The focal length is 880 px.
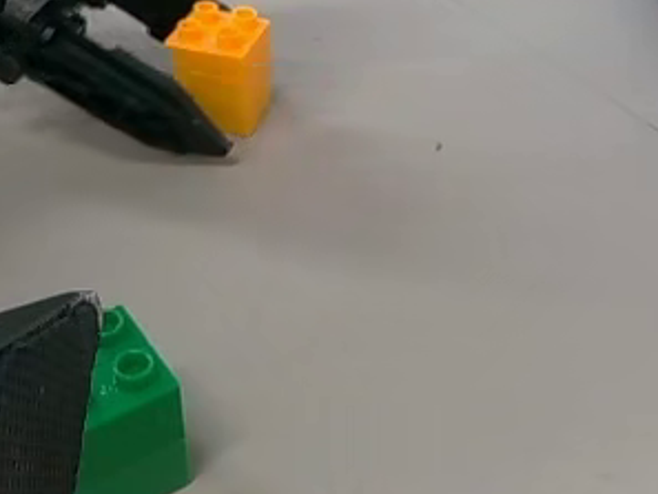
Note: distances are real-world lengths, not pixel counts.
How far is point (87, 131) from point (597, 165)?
0.19m

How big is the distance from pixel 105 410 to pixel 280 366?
0.07 metres

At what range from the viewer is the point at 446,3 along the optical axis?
42.5cm

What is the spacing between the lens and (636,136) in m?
0.34

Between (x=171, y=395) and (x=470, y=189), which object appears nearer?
(x=171, y=395)

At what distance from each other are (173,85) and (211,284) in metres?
0.08

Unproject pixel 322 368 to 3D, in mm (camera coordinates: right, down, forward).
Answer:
(-2, 33, 239)

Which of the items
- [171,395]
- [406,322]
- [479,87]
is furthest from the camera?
[479,87]

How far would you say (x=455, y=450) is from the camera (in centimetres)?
22.0

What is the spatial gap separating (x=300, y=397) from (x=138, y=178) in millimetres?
112

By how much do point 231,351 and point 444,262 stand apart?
0.07 m

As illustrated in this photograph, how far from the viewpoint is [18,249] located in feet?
0.89

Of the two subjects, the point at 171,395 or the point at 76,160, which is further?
the point at 76,160

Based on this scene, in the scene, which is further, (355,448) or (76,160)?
(76,160)

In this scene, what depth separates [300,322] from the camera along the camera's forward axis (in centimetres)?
25.2

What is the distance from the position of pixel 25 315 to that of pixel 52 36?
22.3cm

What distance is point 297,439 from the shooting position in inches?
8.69

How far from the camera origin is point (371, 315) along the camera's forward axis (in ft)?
0.84

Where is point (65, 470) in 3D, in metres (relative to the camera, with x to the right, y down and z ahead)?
(-0.027, 0.023, 0.090)

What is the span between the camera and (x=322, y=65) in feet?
1.22

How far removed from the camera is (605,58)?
0.39 meters

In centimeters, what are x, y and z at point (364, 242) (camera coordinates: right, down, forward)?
(1.1, -0.2, 28.2)

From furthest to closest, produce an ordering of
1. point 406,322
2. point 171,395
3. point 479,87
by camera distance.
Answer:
point 479,87 → point 406,322 → point 171,395
